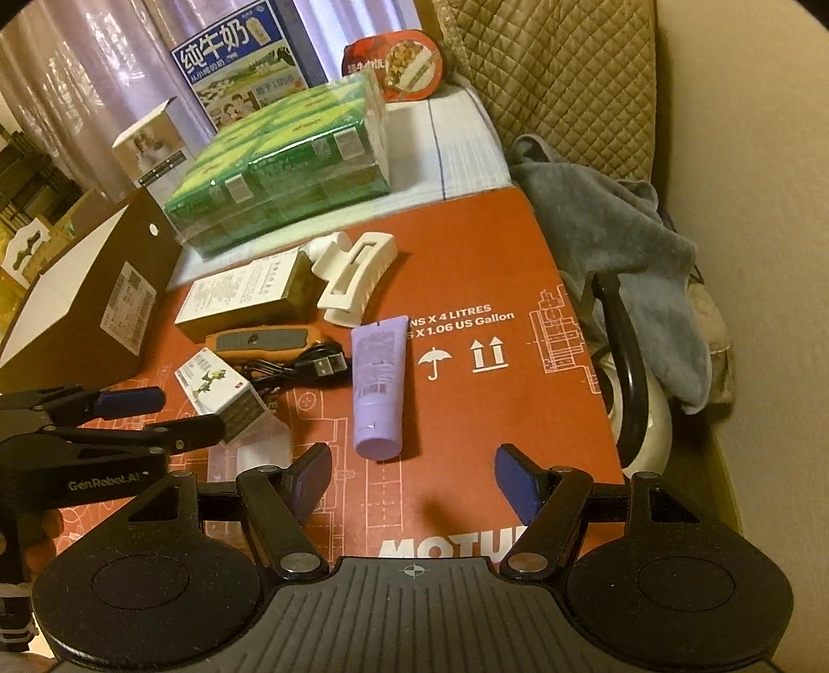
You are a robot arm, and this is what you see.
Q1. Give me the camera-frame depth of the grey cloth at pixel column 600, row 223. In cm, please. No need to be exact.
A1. About 56 centimetres.

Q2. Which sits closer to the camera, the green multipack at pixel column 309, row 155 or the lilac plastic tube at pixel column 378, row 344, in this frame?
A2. The lilac plastic tube is in front.

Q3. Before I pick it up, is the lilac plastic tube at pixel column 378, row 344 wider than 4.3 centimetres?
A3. No.

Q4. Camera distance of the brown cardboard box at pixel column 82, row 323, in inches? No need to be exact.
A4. Maybe 11 inches.

